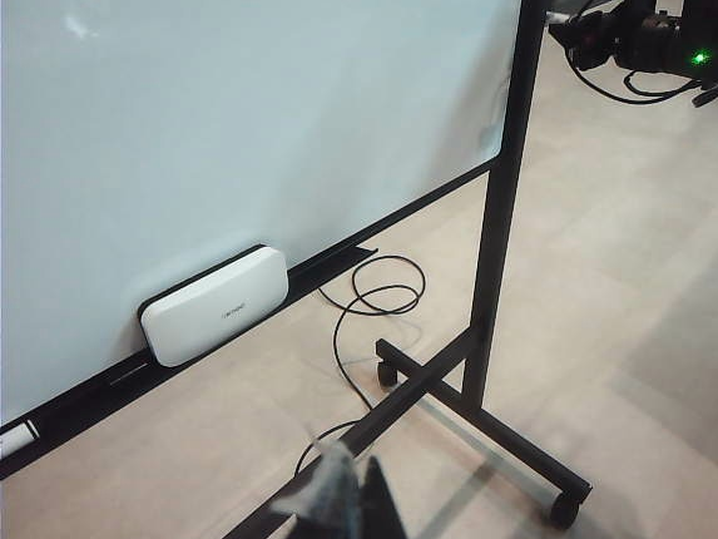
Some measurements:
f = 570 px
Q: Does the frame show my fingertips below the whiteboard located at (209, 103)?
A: yes
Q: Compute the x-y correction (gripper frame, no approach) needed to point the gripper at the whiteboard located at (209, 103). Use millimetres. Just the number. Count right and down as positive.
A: (-146, 32)
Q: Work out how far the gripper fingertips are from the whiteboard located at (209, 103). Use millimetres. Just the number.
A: 392
